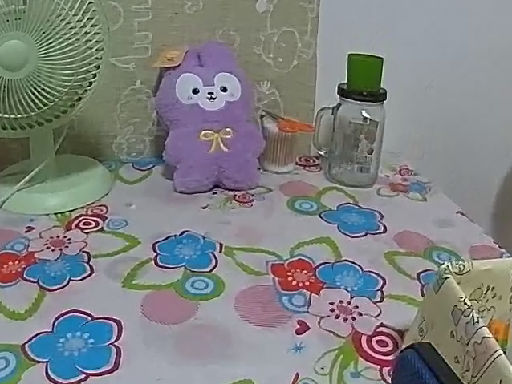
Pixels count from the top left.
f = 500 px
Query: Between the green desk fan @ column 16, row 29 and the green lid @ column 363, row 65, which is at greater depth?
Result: The more distant is the green lid.
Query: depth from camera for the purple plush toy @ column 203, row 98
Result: 66.9cm or so.
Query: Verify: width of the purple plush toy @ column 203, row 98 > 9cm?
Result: yes
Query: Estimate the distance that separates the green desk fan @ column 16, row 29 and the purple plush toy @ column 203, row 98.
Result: Roughly 27.8cm.
